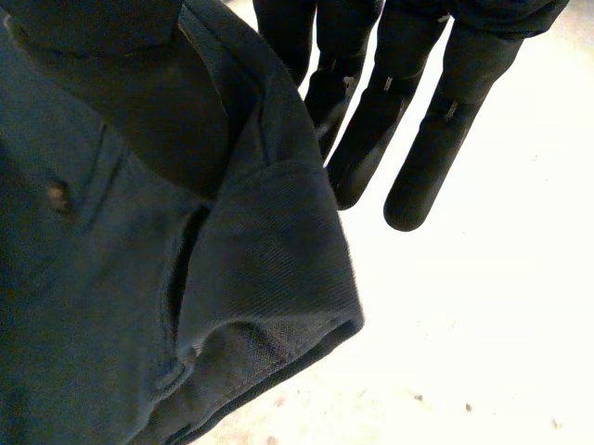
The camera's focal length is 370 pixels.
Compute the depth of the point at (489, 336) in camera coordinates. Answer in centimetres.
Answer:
51.4 centimetres
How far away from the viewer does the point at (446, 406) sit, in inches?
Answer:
18.3 inches
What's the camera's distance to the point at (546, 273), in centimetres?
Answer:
56.5 centimetres
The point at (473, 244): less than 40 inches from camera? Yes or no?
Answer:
Yes
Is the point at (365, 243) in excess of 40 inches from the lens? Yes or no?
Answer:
No
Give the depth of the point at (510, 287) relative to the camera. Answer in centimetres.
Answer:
55.3 centimetres
